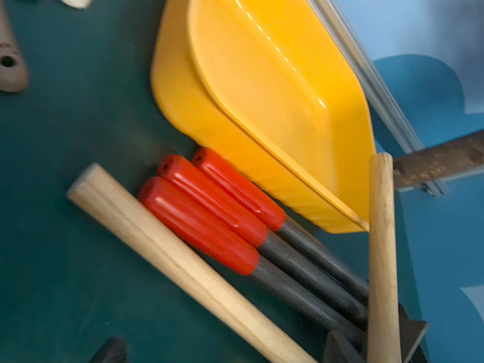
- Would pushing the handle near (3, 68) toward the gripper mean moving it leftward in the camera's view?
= no
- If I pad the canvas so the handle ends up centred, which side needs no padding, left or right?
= right
